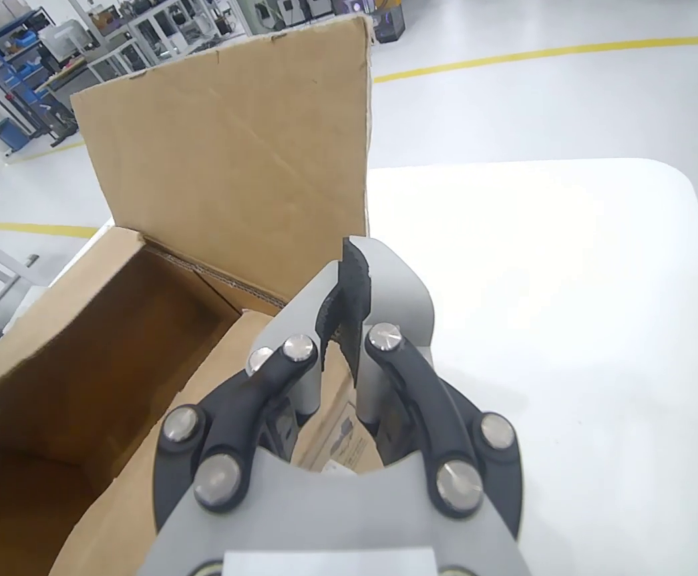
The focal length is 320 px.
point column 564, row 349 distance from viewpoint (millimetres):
267
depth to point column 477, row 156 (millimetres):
1310
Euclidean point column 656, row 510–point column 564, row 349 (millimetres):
118
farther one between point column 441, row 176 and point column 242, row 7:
point column 242, row 7
